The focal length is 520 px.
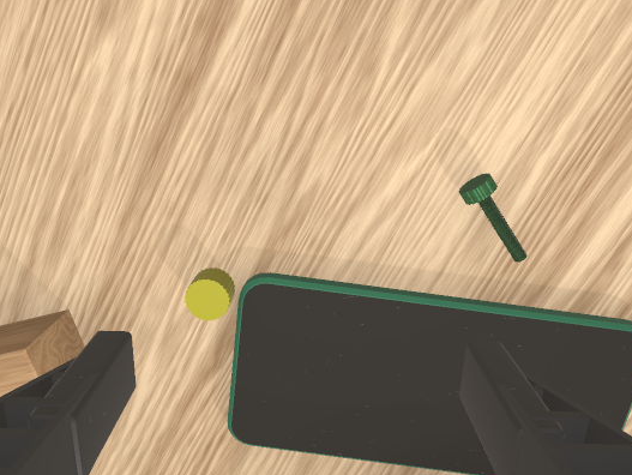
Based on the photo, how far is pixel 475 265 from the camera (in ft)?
0.65

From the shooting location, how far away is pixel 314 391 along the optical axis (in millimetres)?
207

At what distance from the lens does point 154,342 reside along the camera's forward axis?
212mm

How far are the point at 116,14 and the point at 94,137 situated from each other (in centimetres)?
4.3

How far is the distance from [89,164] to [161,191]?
0.03 m

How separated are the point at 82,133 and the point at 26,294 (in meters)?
0.07

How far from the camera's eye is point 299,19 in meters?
0.17

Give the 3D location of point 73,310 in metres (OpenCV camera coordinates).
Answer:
(-0.098, 0.029, 0.208)

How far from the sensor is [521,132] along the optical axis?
7.25 inches

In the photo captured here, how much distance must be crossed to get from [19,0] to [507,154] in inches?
6.89

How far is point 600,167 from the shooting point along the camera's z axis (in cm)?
18.7

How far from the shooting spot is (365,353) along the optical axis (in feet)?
0.66

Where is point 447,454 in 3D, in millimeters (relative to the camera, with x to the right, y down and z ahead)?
(54, 89, 214)

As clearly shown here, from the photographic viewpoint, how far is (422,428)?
0.21 meters

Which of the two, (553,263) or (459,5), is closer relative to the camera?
(459,5)
